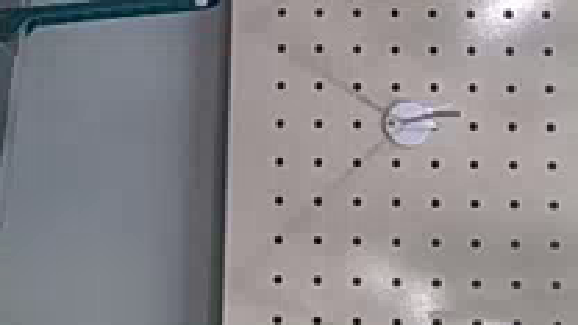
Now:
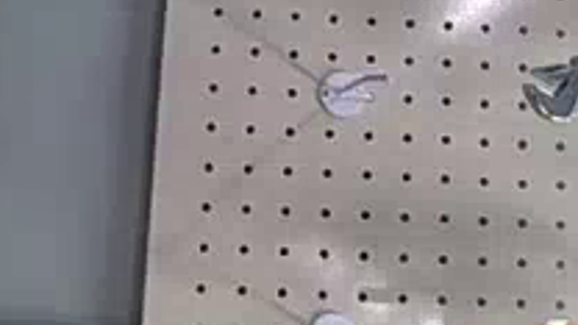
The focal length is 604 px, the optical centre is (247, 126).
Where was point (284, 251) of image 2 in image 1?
[357, 281]
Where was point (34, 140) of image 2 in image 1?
[108, 178]
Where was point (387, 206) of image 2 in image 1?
[457, 233]
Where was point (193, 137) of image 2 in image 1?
[262, 172]
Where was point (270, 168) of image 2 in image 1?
[340, 199]
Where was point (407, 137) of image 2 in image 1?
[473, 164]
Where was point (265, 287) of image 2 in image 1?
[339, 316]
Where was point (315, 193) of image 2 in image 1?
[385, 222]
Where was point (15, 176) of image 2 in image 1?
[91, 214]
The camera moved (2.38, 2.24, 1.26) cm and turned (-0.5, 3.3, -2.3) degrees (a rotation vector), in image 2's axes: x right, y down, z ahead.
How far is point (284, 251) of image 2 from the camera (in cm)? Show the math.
In image 1: (357, 281)
Lens distortion: small
Without the rotation = (357, 281) rotated by (0.5, -3.3, 2.3) degrees = (315, 278)
Disparity in x = 315 − 284 = 31 px
Pixels from centre = 315 − 247 = 68 px
Depth = (focal length × move right − pixels from centre × move ahead) / disparity = (604 × 2.38 − 68 × 1.26) / 31 = (1437.52 − 85.68) / 31 = 1351.84 / 31 = 43.6 cm
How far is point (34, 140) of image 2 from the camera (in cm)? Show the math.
In image 1: (108, 178)
Lens distortion: small
Without the rotation = (108, 178) rotated by (0.5, -3.3, 2.3) degrees = (69, 167)
Disparity in x = 69 − 34 = 35 px
Pixels from centre = 69 − 247 = -178 px
Depth = (focal length × move right − pixels from centre × move ahead) / disparity = (604 × 2.38 − (-178) × 1.26) / 35 = (1437.52 − (-224.28)) / 35 = 1661.8 / 35 = 47.5 cm
